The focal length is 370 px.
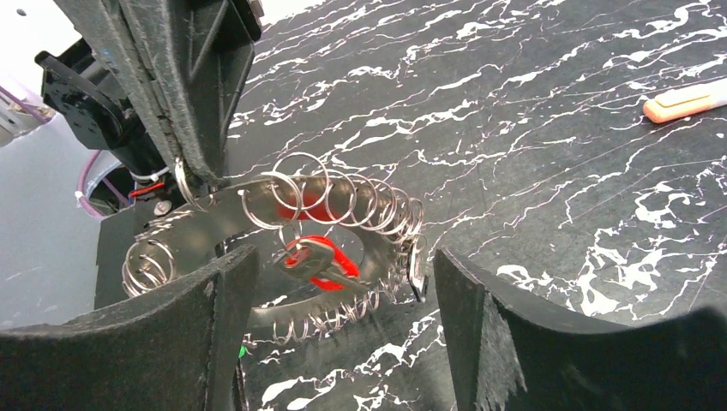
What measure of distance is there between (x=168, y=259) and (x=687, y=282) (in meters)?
0.299

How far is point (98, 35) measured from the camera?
4.56 inches

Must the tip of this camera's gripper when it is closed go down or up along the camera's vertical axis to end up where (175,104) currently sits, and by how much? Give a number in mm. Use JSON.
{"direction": "up", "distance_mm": 52}

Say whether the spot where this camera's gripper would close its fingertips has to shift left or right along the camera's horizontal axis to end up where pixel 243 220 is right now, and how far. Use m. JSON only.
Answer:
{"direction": "left", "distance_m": 0.041}

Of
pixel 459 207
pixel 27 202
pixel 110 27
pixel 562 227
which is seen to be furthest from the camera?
pixel 27 202

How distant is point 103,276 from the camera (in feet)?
1.163

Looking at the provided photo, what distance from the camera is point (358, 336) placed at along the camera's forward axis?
10.33 inches

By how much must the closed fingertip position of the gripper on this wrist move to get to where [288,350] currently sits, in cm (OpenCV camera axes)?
(-4.7, 8.5, 11.9)

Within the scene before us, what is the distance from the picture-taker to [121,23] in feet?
0.382

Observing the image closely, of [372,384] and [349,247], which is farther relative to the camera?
[349,247]

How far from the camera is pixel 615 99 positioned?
0.341 meters

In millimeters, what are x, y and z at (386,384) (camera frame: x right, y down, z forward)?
(14, 113, 240)

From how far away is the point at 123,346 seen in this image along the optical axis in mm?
63

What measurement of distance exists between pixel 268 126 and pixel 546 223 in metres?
0.318

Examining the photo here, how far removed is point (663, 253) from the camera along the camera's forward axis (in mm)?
248

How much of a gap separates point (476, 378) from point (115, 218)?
431 mm

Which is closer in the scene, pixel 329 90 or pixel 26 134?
pixel 329 90

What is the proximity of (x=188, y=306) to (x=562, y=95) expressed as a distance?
1.260 feet

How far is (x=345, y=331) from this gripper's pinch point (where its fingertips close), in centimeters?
13.7

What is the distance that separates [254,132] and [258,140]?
1.9cm

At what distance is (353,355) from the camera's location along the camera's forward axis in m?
0.256

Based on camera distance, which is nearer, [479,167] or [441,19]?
[479,167]

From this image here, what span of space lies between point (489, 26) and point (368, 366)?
426mm

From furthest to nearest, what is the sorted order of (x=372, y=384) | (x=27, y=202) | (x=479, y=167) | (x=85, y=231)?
(x=27, y=202) > (x=85, y=231) > (x=479, y=167) > (x=372, y=384)

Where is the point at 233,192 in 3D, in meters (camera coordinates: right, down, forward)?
(-0.049, -0.006, 0.141)

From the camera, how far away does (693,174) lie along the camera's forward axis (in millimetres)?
278

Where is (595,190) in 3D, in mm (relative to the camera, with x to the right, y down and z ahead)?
(181, -15, 289)
